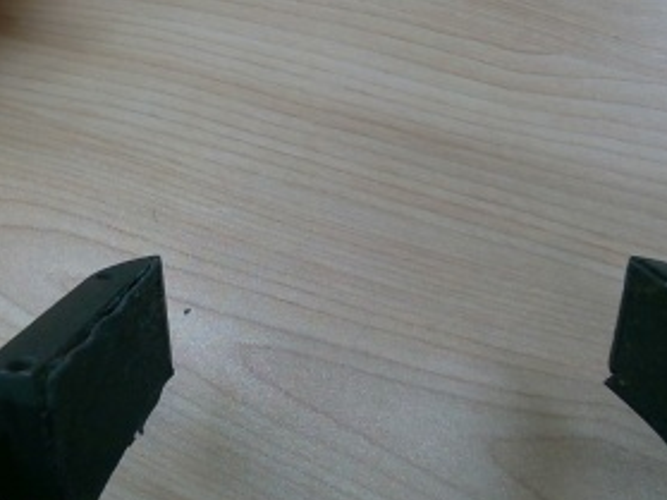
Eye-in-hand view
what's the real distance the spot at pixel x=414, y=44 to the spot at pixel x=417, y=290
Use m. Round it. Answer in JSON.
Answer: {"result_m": 0.09}
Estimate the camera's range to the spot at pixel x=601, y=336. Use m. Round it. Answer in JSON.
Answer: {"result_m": 0.12}
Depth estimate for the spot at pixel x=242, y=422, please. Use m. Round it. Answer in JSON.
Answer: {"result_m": 0.11}
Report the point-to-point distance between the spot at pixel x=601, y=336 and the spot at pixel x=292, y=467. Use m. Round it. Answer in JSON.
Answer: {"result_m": 0.08}
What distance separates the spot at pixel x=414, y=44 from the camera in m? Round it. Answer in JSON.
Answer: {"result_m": 0.17}
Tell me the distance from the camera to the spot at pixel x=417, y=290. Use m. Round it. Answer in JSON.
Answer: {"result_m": 0.13}
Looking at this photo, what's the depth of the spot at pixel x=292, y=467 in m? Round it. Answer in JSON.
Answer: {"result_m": 0.11}
